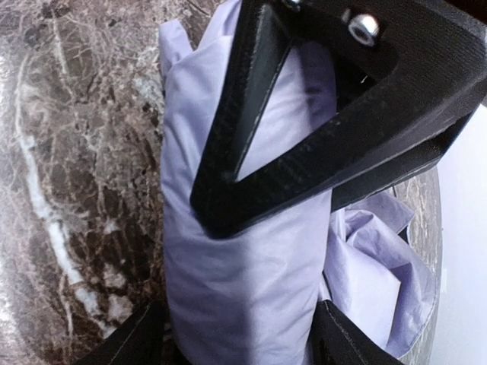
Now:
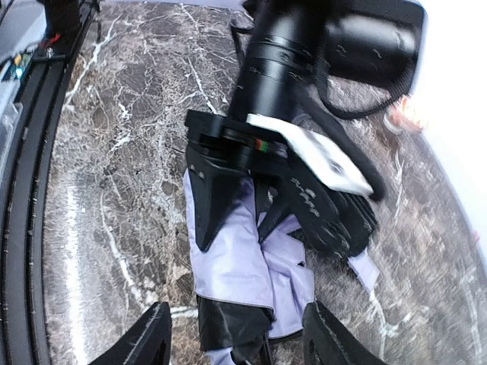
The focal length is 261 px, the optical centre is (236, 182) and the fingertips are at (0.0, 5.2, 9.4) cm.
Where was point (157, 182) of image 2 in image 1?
[150, 50]
